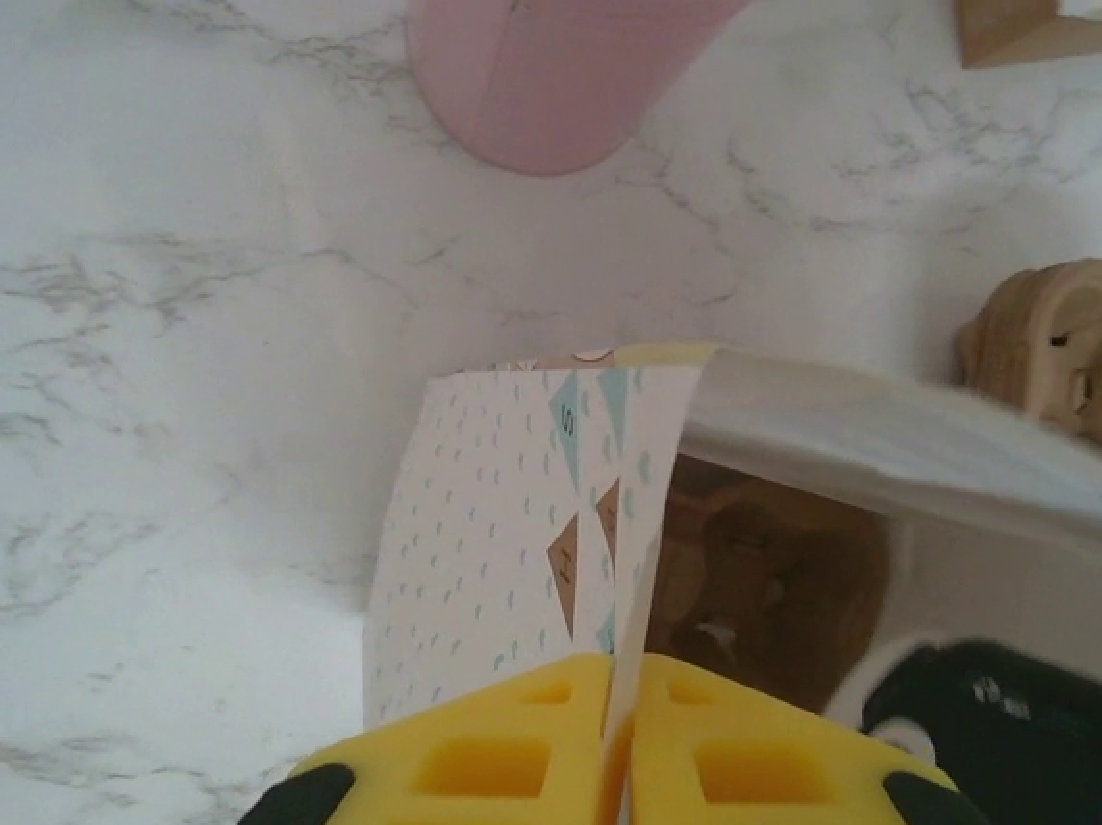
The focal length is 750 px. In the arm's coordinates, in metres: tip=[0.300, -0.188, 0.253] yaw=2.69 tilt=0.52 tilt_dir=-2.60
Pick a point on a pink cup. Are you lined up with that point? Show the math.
Pink cup: at (541, 85)
Spot straight below the gripper: (460, 482)
Gap right in the image ≈ 0.017 m
Gap up in the image ≈ 0.133 m
Image right, in the arm's axes = (cos(yaw), sin(yaw)) = (cos(2.69), sin(2.69)) = (-0.900, 0.436)
Image up, in the arm's axes = (-sin(yaw), cos(yaw)) = (-0.436, -0.900)
Move = gap right × image right + gap up × image up = 0.017 × (-0.900, 0.436) + 0.133 × (-0.436, -0.900) = (-0.073, -0.112) m
Goal = tip + move = (0.300, -0.188) + (-0.073, -0.112) = (0.227, -0.300) m
Distance to move = √((-0.073)² + (-0.112)²) = 0.134 m
Lined up (within 0.02 m)? 0.134 ≥ 0.02, so no
